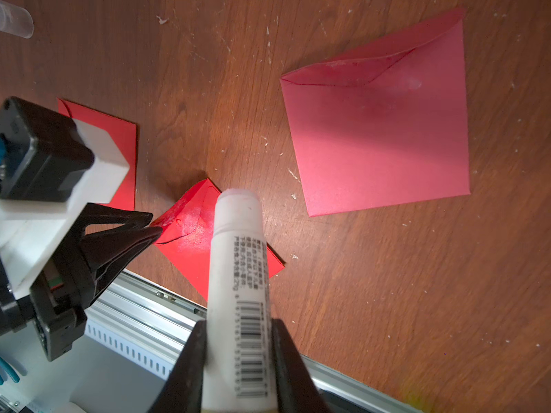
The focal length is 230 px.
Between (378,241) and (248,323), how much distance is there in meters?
0.153

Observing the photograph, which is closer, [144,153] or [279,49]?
[279,49]

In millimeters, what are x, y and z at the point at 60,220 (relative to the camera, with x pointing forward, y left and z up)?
(105, 111, -7)

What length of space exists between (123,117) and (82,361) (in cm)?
41.2

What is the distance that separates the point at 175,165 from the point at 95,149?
0.349 ft

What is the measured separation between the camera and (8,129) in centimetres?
9.3

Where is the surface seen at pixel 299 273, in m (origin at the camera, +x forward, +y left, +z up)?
(0.223, -0.021, -0.058)

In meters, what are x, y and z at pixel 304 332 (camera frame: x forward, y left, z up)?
(0.243, -0.027, -0.119)

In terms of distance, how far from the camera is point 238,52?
0.576ft

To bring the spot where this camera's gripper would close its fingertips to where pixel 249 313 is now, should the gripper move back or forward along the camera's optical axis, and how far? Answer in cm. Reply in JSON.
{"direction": "back", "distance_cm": 1.8}

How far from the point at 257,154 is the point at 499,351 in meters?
0.236

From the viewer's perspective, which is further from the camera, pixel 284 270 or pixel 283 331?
pixel 284 270

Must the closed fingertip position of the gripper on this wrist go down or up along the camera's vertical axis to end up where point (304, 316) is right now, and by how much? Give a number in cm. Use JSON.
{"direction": "down", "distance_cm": 5.2}

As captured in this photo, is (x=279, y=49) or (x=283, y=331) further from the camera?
(x=279, y=49)

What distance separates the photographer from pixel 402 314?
214 mm

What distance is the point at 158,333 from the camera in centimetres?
29.9

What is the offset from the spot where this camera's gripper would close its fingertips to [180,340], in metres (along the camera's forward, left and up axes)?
(0.196, 0.112, -0.115)

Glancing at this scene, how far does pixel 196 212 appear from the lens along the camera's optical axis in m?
0.227

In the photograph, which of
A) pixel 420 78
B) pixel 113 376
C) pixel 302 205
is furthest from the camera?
pixel 113 376

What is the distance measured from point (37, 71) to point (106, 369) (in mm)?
413

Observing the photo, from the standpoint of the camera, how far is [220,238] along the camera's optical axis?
0.090 metres

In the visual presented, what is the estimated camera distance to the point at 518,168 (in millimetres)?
166

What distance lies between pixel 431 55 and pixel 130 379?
50.8 cm

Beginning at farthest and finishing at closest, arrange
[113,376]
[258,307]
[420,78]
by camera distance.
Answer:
1. [113,376]
2. [420,78]
3. [258,307]

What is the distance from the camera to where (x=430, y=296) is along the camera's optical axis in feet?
0.668

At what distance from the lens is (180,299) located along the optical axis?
28.6 cm

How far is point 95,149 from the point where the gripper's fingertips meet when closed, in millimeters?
114
